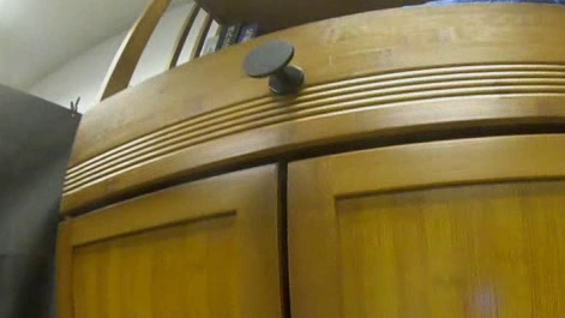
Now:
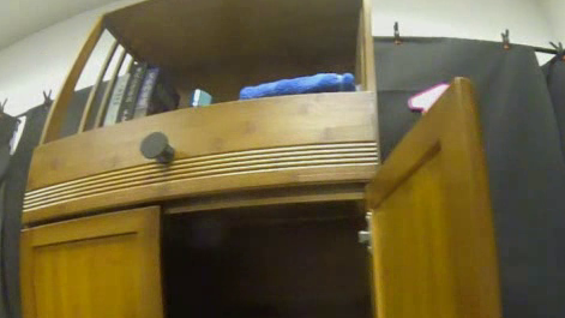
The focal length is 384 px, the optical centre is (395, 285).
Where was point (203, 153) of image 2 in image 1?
[357, 73]
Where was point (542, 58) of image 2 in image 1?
out of view
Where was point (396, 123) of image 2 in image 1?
hidden
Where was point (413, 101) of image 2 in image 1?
out of view
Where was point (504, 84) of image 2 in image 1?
out of view
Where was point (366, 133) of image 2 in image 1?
out of view
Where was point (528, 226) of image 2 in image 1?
out of view
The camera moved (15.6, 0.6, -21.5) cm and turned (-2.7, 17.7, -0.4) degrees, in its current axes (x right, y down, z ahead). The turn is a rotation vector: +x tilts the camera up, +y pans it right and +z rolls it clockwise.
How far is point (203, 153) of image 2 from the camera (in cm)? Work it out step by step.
Match in image 1: (357, 73)
Lens distortion: too large to triangulate
Estimated depth ≈ 43.6 cm
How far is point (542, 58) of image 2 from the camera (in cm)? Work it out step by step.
Match in image 1: out of view, so can't triangulate
Estimated depth ≈ 111.2 cm
